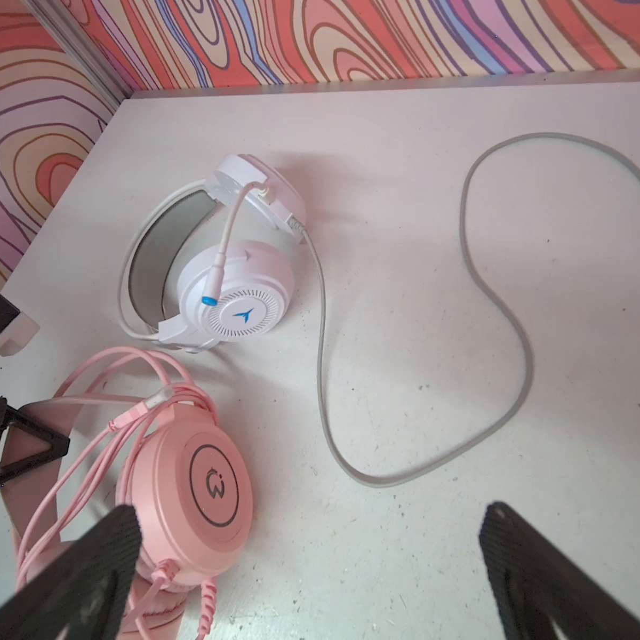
Input: how far is the hand from the white headphones located at (236, 283) at the finger tips
Output: Roughly 20.1 cm.
Input: Along the approach vector, what's the offset from the TCP to the pink headphones located at (186, 485)?
Output: Roughly 10.3 cm.
Input: need to line the fingers up with the pink headphones located at (186, 485), which way, left or right?
Output: Left.
